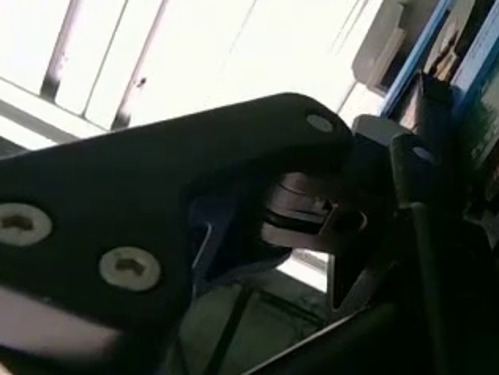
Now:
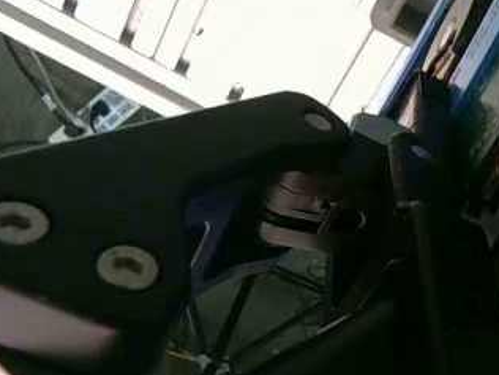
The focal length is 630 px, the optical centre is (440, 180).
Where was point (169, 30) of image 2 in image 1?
[102, 81]
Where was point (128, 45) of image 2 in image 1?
[51, 99]
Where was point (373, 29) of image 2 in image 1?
[356, 82]
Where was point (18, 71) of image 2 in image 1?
out of view
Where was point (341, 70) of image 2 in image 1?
hidden
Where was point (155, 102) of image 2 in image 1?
hidden
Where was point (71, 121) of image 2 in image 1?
hidden
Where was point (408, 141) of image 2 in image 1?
on the gripper
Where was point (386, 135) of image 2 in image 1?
on the gripper
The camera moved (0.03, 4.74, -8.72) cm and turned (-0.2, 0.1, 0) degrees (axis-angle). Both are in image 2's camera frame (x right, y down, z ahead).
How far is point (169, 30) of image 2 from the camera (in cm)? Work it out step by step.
In image 1: (102, 81)
Lens distortion: small
Corrected for the turn = (102, 81) rotated by (0.2, -0.1, 0) degrees = (100, 79)
Shift in x = 100 - 169 = -69 px
Pixels from centre = 100 - 440 = -340 px
Depth = (focal length * move right - pixels from centre * move ahead) / shift = (630 * 0.03 - (-340) * (-8.72)) / (-69) = (18.9 - 2964.8) / (-69) = -2945.9 / (-69) = 42.7 cm
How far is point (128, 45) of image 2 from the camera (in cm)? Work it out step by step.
In image 1: (51, 99)
Lens distortion: too large to triangulate
Depth by eye ~ 43.2 cm
